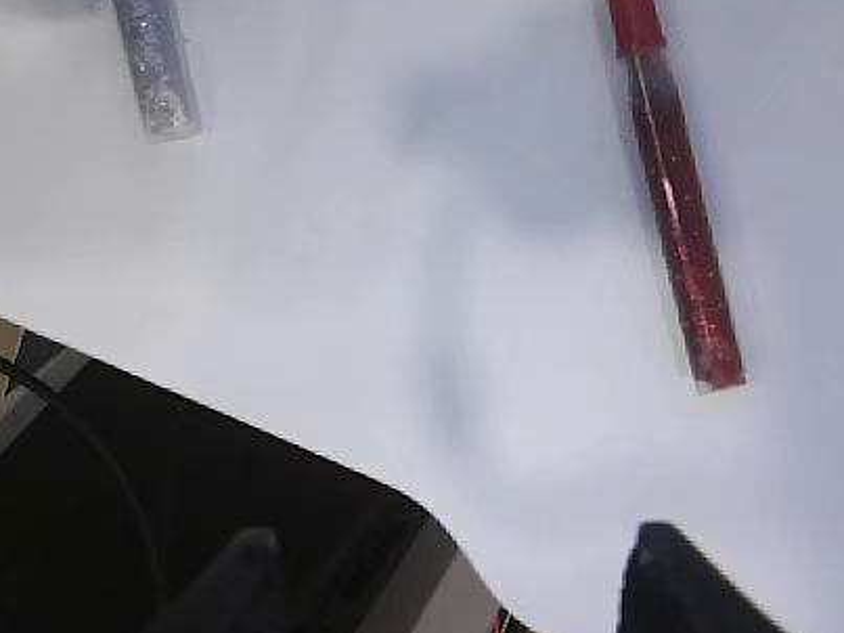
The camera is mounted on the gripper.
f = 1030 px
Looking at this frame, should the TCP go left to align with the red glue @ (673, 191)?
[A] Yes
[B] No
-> B
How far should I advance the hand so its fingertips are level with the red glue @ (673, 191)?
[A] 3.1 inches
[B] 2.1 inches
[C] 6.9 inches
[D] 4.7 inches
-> C
